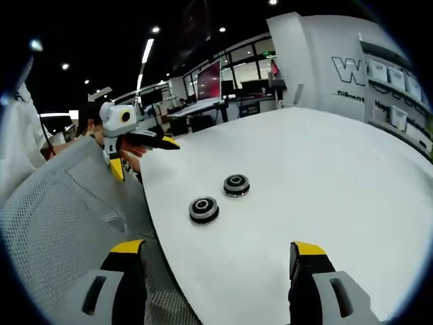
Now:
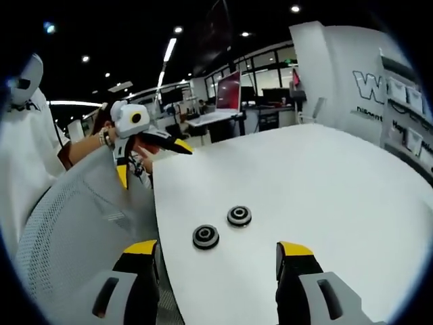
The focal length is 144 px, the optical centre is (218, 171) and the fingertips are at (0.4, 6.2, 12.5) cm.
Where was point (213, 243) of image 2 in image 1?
[212, 214]
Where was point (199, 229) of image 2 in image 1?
[195, 201]
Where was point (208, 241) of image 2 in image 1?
[206, 212]
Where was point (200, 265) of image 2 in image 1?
[200, 241]
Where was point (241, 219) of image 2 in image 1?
[239, 186]
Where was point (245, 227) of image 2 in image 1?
[243, 195]
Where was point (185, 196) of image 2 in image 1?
[176, 177]
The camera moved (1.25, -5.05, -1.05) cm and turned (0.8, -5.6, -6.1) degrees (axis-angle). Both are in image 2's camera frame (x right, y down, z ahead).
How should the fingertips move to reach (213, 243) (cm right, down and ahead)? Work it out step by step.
In image 1: (212, 214)
Lens distortion: too large to triangulate
Depth by eye ≈ 20.1 cm
Right of the camera ≈ -0.8 cm
Down from the camera ≈ 11.1 cm
Offset = (right, down, depth) − fingertips = (-0.8, 11.1, 20.1) − (0.4, 6.2, 12.5) = (-1.2, 4.9, 7.6) cm
Would closing now pinch that exact spot? no
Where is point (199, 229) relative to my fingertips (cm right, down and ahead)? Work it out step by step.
In image 1: (195, 201)
Lens distortion: too large to triangulate
Depth by eye ≈ 22.4 cm
Right of the camera ≈ -3.2 cm
Down from the camera ≈ 9.8 cm
Offset = (right, down, depth) − fingertips = (-3.2, 9.8, 22.4) − (0.4, 6.2, 12.5) = (-3.6, 3.6, 9.9) cm
Would closing now pinch that exact spot? no
